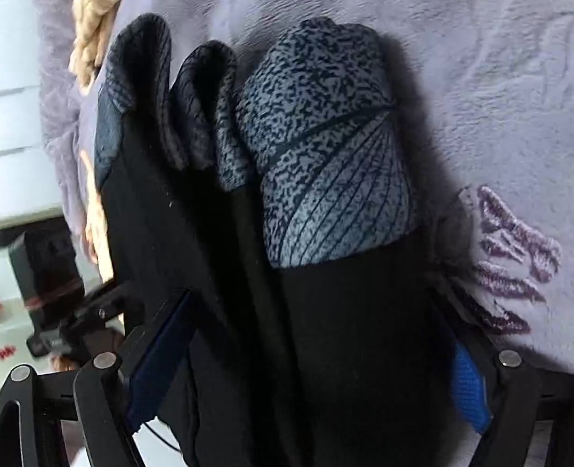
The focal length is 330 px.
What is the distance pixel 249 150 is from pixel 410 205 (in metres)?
0.040

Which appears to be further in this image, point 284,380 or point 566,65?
point 284,380

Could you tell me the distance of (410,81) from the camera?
0.224 feet

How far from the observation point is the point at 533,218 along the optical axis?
0.175ft

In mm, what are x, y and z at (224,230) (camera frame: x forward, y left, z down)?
(91, 17, -1)

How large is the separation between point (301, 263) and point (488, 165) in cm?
4.6

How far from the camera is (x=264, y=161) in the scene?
7.5 centimetres

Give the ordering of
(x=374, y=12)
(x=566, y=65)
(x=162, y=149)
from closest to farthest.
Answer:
1. (x=566, y=65)
2. (x=374, y=12)
3. (x=162, y=149)

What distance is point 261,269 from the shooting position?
8.2cm

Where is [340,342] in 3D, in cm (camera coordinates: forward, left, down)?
(7.0, -1.2, 2.5)

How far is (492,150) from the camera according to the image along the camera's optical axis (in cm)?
5.7

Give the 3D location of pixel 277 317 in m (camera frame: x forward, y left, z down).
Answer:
(0.083, 0.002, 0.022)

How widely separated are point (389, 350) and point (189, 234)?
0.062 meters

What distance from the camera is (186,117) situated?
8.7cm

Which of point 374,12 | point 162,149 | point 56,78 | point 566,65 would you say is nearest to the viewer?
point 566,65

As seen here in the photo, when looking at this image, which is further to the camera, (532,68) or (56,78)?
(56,78)

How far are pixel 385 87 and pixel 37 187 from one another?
213.9 centimetres

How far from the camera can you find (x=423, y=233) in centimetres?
8.1

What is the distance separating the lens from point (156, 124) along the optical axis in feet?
0.294

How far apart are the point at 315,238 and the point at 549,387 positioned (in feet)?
0.225

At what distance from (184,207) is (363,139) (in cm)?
5.3

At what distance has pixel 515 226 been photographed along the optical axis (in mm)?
58

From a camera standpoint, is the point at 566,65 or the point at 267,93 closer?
the point at 566,65
